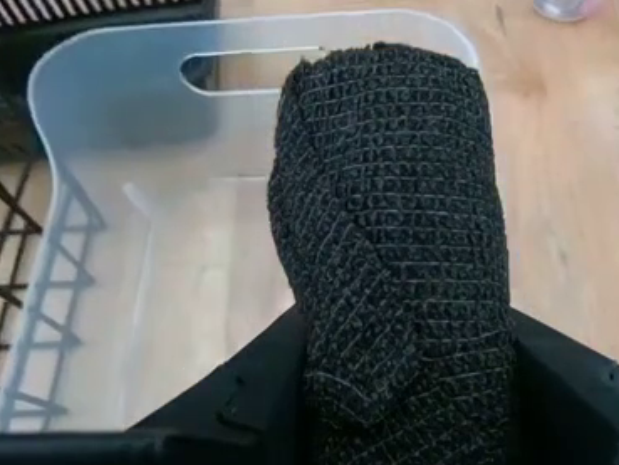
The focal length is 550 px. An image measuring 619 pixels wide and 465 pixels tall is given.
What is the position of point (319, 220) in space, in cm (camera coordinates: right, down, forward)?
(0.2, -0.2, 8.4)

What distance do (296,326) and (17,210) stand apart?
19.3cm

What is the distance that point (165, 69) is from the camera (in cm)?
18.5

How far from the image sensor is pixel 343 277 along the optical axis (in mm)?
79

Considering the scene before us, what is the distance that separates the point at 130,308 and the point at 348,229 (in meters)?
0.16

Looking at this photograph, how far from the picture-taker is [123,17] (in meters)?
0.27

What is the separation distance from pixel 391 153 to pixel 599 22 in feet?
0.74

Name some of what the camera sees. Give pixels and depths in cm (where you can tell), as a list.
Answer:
- clear plastic bin (113, 99)
- black bandage roll (395, 250): 7.8 cm

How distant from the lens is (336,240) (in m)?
0.08

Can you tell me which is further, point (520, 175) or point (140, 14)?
point (140, 14)

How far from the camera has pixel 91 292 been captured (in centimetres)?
22.3

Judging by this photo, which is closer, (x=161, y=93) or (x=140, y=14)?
(x=161, y=93)

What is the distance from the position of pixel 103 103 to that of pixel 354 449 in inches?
6.12

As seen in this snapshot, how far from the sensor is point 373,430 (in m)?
0.07

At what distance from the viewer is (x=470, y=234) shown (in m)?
0.08

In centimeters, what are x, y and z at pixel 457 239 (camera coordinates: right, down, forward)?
(2.2, 0.1, 8.0)

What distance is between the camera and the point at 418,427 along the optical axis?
71mm

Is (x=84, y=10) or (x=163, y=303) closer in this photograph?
(x=163, y=303)
